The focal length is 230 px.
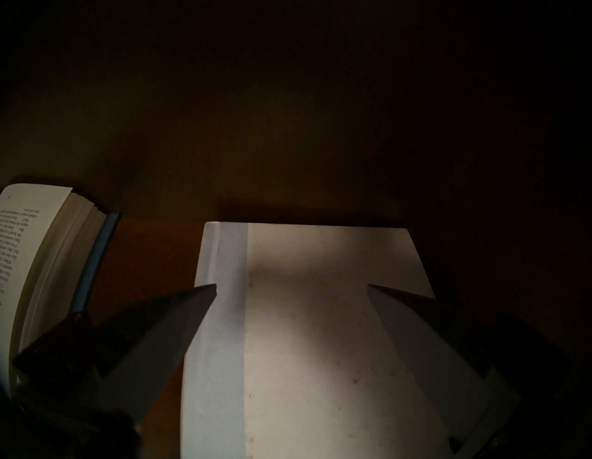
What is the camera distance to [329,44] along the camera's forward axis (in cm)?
10.4

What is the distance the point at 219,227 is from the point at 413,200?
0.578 ft

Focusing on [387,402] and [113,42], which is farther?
[387,402]

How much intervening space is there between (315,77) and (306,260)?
0.13m

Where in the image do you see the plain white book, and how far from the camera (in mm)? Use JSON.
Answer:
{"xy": [320, 336], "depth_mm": 150}

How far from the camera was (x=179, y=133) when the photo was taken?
0.14 meters

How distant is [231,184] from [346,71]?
0.11m

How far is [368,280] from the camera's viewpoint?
0.18 m

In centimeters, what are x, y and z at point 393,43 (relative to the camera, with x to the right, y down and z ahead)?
(5.3, -9.7, 10.2)

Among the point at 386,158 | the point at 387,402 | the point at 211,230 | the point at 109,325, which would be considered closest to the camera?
the point at 109,325

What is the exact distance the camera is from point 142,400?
0.189ft

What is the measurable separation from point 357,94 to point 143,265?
205 millimetres

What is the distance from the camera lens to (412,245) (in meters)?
0.21

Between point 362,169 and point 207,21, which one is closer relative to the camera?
point 207,21

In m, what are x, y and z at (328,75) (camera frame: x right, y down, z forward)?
(0.020, -0.085, 0.117)

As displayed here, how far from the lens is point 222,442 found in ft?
0.34

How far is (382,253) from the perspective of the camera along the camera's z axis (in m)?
0.20

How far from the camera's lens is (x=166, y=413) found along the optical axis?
12.2 centimetres
